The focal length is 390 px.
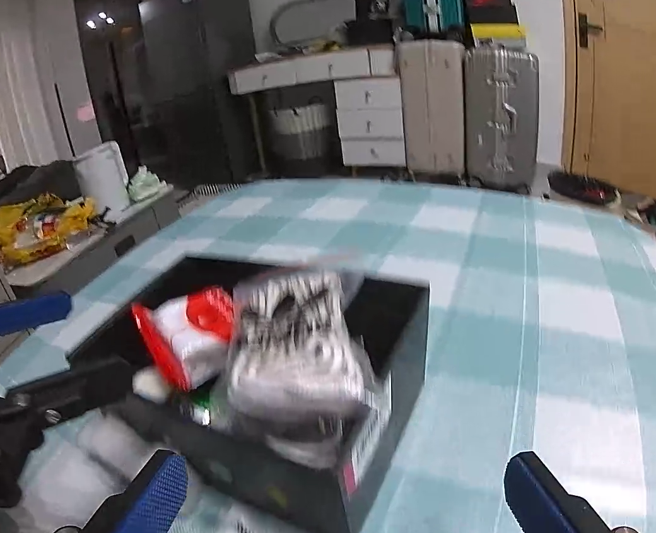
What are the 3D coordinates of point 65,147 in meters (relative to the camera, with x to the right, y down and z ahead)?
(-2.355, -1.215, 2.823)

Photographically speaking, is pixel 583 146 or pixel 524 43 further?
pixel 583 146

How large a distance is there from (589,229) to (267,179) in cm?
215.8

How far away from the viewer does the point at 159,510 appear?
79mm

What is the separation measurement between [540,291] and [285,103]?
7.728ft

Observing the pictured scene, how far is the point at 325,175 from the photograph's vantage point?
222.6cm

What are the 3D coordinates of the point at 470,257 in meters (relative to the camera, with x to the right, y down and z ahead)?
(0.141, -0.013, 0.369)

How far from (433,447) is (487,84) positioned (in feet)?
5.85

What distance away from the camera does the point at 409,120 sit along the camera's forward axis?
5.936 feet

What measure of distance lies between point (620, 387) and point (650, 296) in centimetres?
15.2

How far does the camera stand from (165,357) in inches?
7.61

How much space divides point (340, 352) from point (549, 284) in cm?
26.6

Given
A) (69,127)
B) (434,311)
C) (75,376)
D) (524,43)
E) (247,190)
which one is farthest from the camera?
(69,127)

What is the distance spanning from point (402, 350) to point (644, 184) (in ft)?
8.27

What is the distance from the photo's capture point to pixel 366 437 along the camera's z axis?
0.13m

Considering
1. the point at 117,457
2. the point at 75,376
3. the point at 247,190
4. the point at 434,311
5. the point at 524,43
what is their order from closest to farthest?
the point at 75,376
the point at 117,457
the point at 434,311
the point at 247,190
the point at 524,43

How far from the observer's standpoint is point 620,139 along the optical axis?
1.71 meters

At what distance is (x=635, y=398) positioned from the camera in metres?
0.19

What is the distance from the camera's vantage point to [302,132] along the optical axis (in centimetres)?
205.5

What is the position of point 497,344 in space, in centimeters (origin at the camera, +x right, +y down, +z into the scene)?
(12.2, 5.2, 25.5)

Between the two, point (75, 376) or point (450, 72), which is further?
point (450, 72)

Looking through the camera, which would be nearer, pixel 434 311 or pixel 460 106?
pixel 434 311

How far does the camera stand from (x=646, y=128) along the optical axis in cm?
158.4
